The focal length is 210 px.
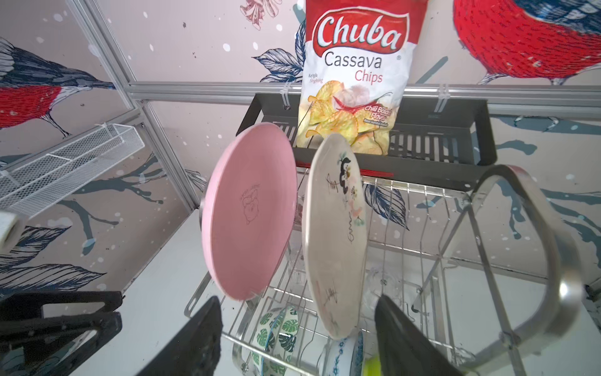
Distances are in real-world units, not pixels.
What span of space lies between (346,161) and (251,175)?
123mm

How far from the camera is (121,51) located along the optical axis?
20.92 inches

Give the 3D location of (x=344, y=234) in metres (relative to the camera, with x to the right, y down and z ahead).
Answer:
(0.055, 0.056, 0.259)

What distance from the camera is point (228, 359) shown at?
45.9 centimetres

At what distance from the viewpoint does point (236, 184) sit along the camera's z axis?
0.224m

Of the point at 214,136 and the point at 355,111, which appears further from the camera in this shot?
the point at 214,136

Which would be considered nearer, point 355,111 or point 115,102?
point 355,111

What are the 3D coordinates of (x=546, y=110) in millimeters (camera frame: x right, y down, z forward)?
(367, -104, 313)

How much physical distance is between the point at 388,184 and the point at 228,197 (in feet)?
0.809

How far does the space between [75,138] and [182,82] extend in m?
0.263

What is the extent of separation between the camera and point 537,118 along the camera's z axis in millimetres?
365

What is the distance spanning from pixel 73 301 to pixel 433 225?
694 mm

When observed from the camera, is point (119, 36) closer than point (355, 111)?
No

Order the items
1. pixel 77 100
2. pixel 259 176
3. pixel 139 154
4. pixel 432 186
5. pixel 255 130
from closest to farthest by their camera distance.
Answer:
pixel 255 130, pixel 259 176, pixel 432 186, pixel 77 100, pixel 139 154

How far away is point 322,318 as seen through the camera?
16.7cm

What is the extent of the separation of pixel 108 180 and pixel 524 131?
955 millimetres

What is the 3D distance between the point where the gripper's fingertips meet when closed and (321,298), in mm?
87

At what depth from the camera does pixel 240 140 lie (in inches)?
7.88

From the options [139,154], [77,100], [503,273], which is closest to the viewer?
[77,100]

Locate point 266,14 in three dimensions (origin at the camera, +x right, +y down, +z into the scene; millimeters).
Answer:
(-63, -305, 404)

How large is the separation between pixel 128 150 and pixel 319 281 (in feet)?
1.920

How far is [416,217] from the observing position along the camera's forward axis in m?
0.576

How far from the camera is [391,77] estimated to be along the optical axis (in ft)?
1.029

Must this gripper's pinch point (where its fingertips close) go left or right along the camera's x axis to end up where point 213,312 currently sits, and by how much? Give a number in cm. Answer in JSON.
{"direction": "left", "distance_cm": 3.3}

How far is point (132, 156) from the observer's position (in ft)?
2.054

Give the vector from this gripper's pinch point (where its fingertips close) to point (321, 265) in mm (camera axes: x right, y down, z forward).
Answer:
(20, 15, 89)

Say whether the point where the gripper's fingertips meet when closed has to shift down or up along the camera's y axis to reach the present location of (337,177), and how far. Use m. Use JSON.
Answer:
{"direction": "up", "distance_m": 0.059}
